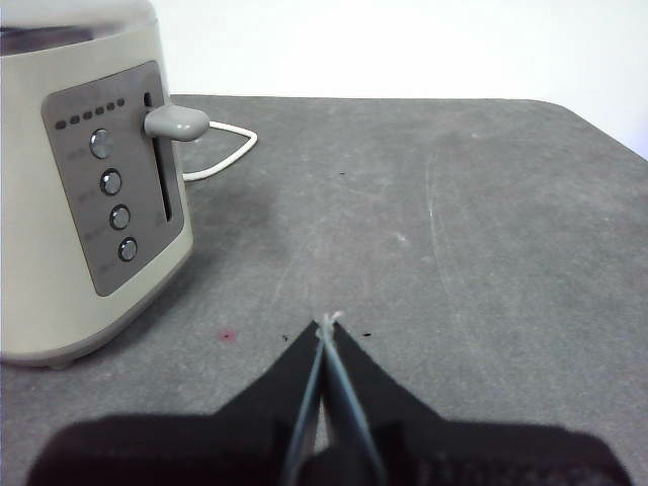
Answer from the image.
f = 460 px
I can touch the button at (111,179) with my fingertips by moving 11 cm left, 2 cm up and 12 cm forward.
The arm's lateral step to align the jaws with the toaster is 12 cm left.
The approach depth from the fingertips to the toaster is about 10 cm.
